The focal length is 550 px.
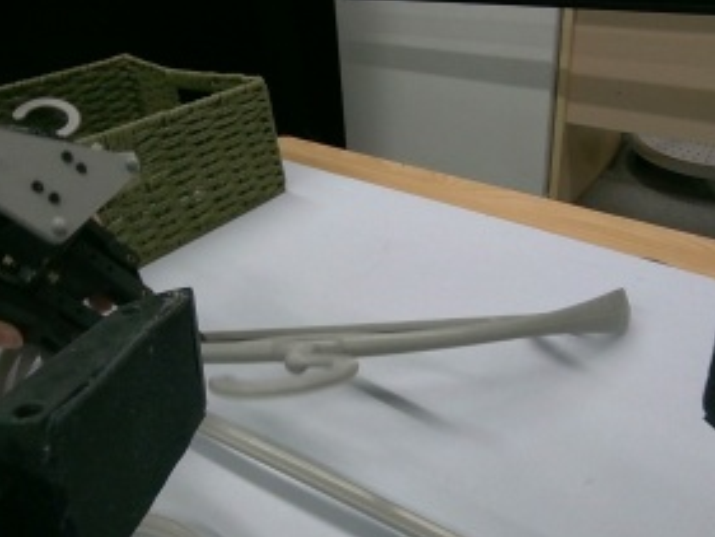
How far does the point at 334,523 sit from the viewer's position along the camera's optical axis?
27.1 cm

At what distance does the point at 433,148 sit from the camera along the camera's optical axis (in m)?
1.753

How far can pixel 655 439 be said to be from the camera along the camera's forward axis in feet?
0.936

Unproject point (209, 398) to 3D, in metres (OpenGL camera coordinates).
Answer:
(-0.092, -0.082, -0.353)

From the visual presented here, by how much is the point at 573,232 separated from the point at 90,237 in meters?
0.384

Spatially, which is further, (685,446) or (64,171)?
(685,446)

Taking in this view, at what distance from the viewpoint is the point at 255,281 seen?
460mm

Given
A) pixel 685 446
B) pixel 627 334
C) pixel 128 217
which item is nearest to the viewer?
pixel 685 446

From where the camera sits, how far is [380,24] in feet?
5.446

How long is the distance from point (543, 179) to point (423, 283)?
1260mm

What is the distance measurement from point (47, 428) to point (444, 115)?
67.33 inches

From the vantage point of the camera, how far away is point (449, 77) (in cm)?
159.9

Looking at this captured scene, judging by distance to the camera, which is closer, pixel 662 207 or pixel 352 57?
pixel 662 207

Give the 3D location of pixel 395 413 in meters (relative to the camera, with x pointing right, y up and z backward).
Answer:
(0.023, -0.086, -0.325)

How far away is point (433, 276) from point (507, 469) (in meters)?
0.185

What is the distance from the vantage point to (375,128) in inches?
73.25

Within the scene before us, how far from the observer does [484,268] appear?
17.25 inches

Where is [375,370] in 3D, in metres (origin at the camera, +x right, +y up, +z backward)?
(0.012, -0.066, -0.356)

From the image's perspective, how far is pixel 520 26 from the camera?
1.399m

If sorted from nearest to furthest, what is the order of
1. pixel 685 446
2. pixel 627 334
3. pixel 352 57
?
1. pixel 685 446
2. pixel 627 334
3. pixel 352 57

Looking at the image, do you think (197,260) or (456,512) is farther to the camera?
(197,260)

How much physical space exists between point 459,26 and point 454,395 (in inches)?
55.41
